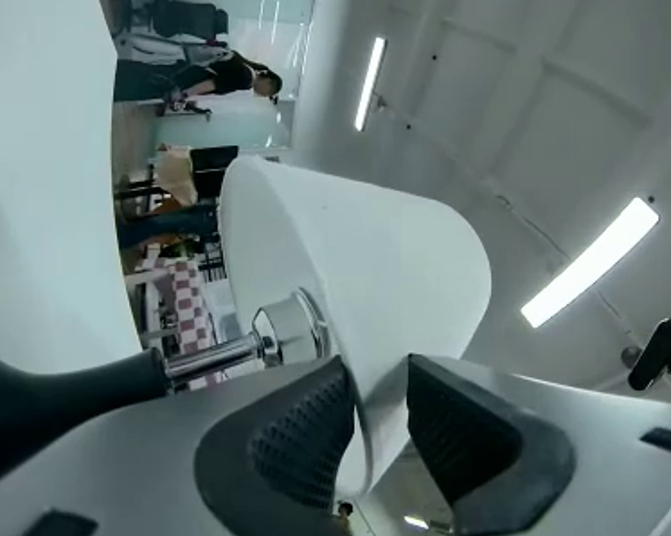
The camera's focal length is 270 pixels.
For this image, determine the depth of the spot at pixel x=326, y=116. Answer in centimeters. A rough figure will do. 402 centimeters.
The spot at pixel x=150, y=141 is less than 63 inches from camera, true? No.
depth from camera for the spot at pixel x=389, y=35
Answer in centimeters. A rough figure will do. 303 centimeters.
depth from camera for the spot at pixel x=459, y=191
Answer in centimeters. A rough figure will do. 304 centimeters.
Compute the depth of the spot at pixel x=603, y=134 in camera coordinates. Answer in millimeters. 1431 millimeters.
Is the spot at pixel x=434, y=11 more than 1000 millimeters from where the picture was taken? Yes.
